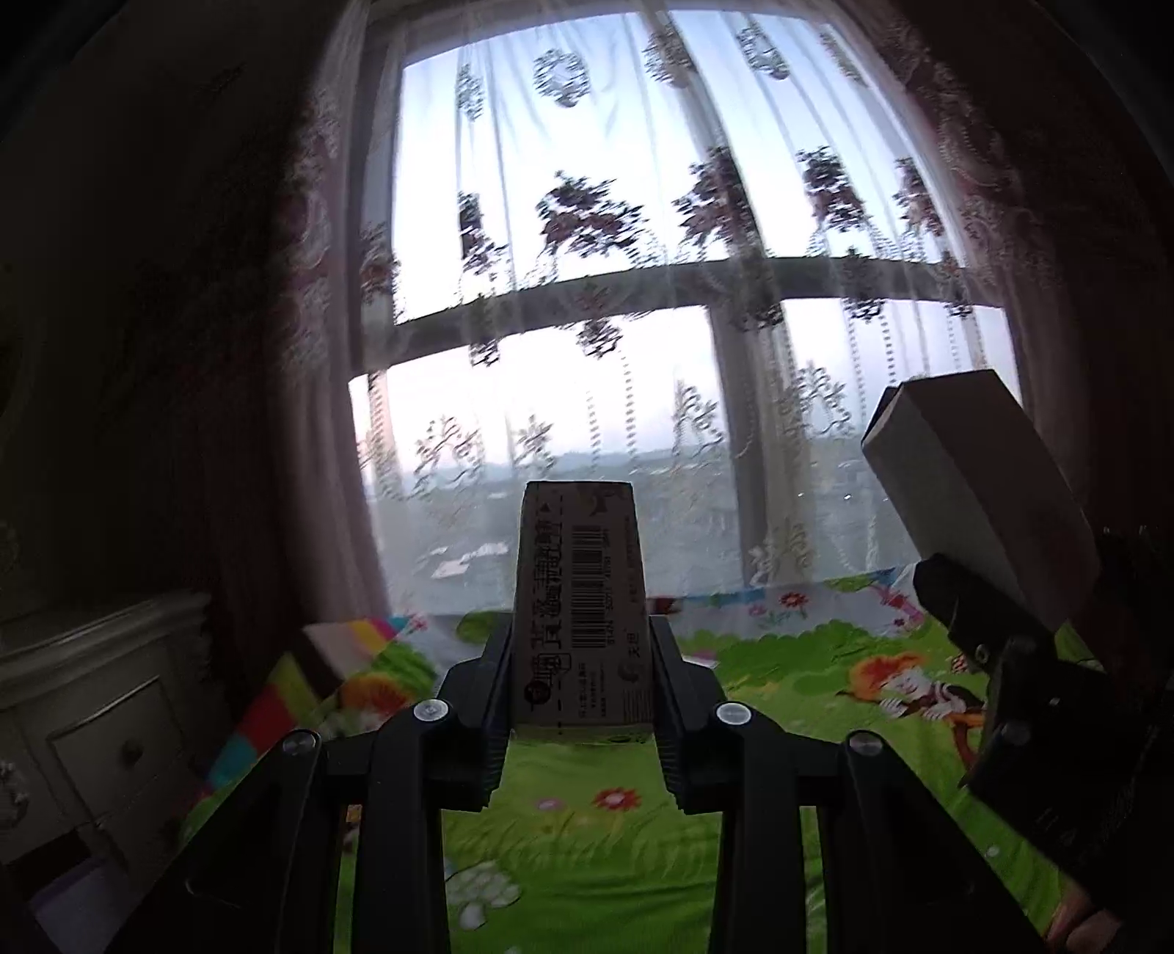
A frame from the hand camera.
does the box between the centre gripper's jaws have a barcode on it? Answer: Yes, it does.
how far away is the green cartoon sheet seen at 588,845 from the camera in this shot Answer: 10.8in
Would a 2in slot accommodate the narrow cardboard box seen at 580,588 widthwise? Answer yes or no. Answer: yes
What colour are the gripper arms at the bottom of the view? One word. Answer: Black
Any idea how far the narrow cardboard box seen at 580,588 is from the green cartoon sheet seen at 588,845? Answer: 11.2in
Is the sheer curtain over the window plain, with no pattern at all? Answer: No, the sheer curtain has floral patterns on it.
